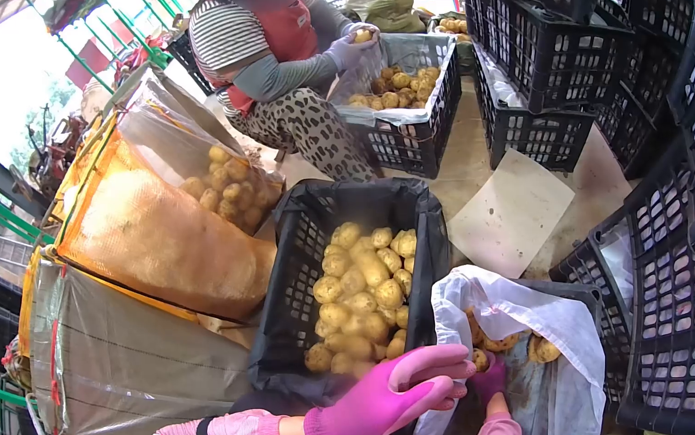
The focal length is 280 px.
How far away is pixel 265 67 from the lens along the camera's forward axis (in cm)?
61.0

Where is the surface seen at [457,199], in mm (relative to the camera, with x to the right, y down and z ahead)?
(350, -58, 847)

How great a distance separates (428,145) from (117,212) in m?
0.791

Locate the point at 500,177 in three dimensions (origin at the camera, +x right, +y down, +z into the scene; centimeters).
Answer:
(49.5, -13.3, 81.1)

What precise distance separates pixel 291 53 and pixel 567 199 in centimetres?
96.2

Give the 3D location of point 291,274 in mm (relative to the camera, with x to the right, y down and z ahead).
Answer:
(-136, 139, 672)

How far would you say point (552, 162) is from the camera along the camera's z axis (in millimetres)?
743

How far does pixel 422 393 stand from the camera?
19.7 centimetres

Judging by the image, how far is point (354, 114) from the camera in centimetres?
77.9

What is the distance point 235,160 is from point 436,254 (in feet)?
2.328

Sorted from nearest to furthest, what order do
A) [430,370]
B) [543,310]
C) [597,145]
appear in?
[430,370], [543,310], [597,145]

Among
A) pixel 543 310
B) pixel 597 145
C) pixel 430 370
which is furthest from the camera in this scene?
pixel 597 145

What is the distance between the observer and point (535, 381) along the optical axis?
0.514 meters

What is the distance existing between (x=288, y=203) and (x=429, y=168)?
474 millimetres

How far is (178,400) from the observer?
395mm

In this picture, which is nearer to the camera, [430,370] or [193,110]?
[430,370]

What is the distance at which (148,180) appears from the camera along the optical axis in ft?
1.460

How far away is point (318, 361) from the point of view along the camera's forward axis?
69.9 cm

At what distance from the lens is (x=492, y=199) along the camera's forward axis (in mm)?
805

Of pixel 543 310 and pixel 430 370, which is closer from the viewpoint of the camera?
pixel 430 370

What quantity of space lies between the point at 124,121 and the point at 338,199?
22.41 inches

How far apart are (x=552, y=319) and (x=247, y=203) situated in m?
0.917
